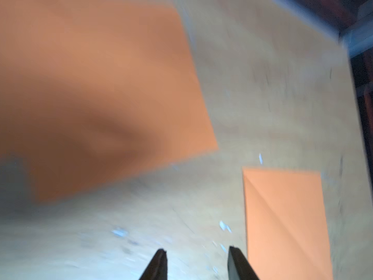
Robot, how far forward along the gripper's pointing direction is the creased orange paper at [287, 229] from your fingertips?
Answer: 5.3 in
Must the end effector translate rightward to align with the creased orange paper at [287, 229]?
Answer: yes
